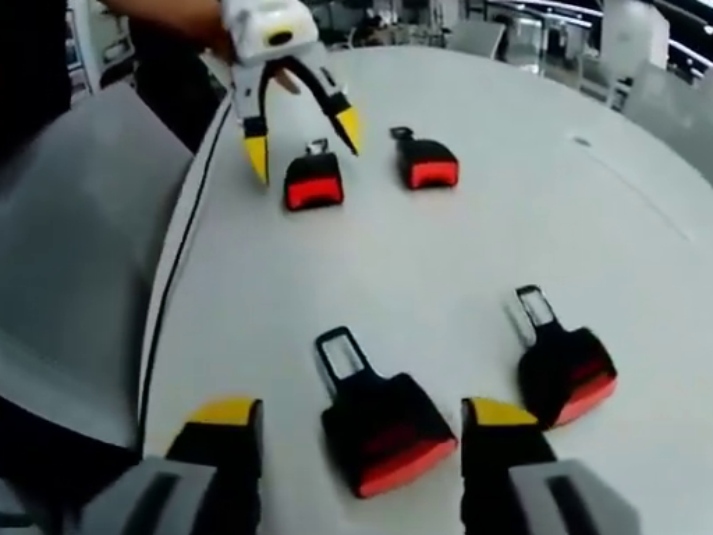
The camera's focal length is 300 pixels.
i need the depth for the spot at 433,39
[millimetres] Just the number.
3544

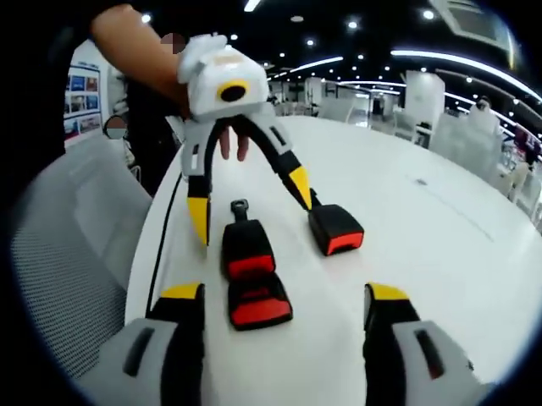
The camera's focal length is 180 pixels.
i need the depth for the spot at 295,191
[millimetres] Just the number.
191

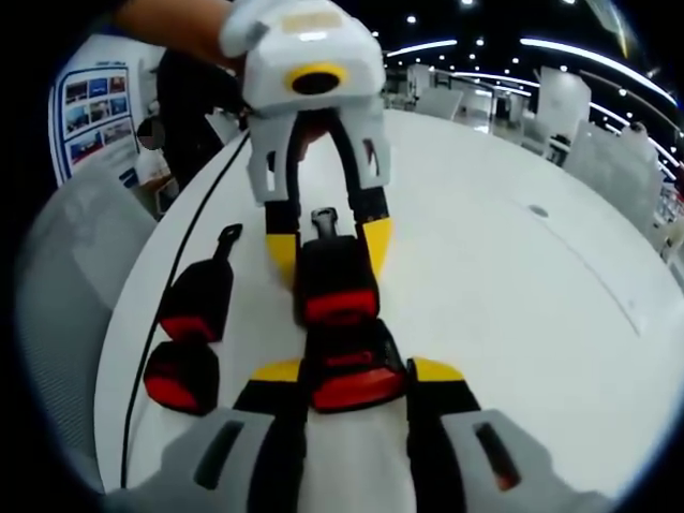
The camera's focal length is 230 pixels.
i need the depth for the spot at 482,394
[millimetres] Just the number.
99

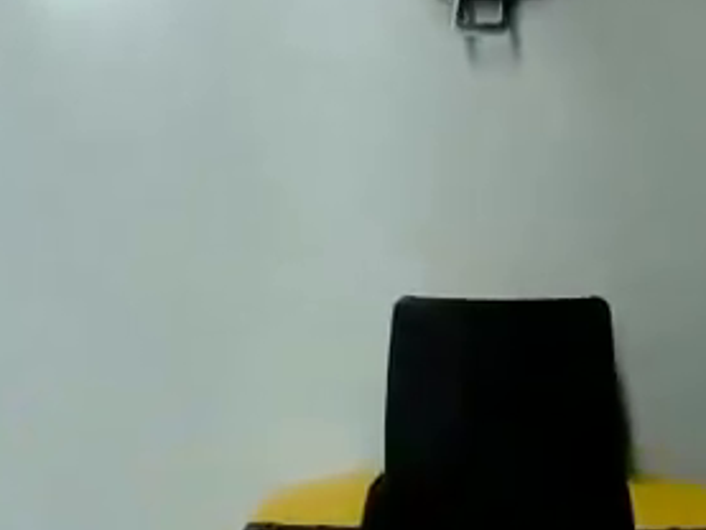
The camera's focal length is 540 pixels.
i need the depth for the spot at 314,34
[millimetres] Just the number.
218

